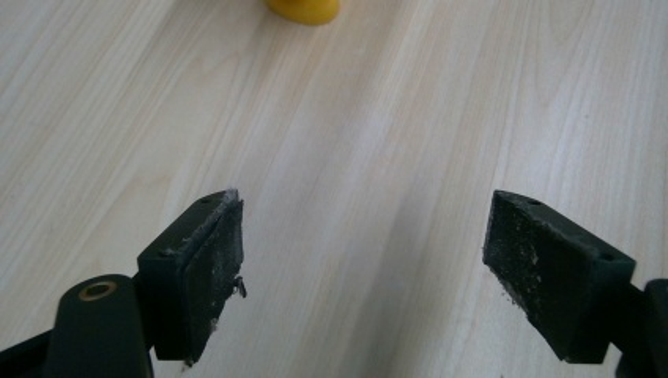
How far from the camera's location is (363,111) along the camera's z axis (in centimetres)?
17.9

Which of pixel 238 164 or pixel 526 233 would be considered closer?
pixel 526 233

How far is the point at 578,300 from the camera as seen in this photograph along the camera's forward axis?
0.066m

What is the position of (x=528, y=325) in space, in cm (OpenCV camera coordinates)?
(8.2, 5.7, 14.1)

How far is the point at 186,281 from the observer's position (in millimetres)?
66

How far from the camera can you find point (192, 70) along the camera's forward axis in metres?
0.198

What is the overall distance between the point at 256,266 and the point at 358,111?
0.309ft

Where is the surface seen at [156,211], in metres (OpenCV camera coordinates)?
(-0.090, 0.012, 0.173)

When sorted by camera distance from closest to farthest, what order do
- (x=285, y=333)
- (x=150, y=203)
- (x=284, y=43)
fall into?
1. (x=285, y=333)
2. (x=150, y=203)
3. (x=284, y=43)

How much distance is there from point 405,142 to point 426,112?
2.0cm

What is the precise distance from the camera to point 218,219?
0.267ft

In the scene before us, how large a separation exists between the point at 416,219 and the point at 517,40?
0.115 m

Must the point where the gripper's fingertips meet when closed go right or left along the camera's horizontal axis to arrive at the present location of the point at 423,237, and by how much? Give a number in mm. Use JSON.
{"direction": "right", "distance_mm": 31}

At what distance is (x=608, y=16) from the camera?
181mm

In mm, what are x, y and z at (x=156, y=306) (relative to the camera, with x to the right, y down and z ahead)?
(-35, 23, 67)

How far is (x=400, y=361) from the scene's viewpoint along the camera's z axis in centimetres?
14.2

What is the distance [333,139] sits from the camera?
17.6 centimetres

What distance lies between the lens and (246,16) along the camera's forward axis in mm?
206

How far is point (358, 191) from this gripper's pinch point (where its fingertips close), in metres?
0.054

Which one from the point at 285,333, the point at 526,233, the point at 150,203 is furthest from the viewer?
the point at 150,203

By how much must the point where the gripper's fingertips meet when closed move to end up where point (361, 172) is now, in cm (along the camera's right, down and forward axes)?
(0.4, -1.5, 5.7)

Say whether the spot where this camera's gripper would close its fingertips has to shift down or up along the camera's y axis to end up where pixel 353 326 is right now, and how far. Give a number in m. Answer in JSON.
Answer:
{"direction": "down", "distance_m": 0.054}

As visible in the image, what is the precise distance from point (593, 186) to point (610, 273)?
4.59 inches

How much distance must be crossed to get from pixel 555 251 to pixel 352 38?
161 millimetres

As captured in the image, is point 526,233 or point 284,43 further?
point 284,43

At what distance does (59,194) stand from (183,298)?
0.546 feet
